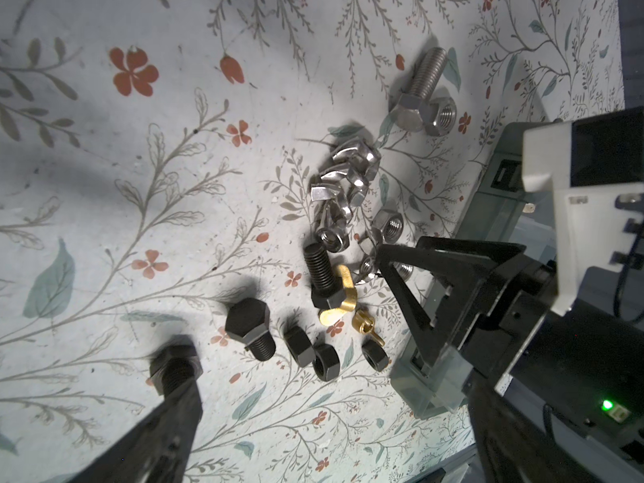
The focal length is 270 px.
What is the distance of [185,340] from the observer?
16.2cm

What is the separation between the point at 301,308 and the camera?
0.202 m

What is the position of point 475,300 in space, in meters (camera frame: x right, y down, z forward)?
(0.086, 0.031, 0.148)

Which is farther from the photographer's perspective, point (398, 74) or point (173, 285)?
point (398, 74)

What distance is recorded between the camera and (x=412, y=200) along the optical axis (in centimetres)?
22.9

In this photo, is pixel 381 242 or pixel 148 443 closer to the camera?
pixel 148 443

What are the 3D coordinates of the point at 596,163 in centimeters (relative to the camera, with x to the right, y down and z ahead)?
(12.8, -3.4, 12.0)

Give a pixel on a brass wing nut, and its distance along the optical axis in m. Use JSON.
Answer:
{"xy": [351, 300], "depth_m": 0.202}

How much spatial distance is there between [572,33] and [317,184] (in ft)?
1.127

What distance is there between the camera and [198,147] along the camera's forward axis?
13.3 centimetres

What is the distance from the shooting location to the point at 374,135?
0.186 meters

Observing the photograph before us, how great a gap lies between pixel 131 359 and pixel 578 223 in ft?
0.793

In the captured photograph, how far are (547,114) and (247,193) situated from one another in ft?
1.187

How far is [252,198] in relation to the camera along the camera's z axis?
0.155m

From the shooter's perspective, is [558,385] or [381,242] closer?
[558,385]

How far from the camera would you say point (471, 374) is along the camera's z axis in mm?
150

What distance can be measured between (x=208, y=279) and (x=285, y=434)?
166mm

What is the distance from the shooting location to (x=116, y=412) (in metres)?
0.155
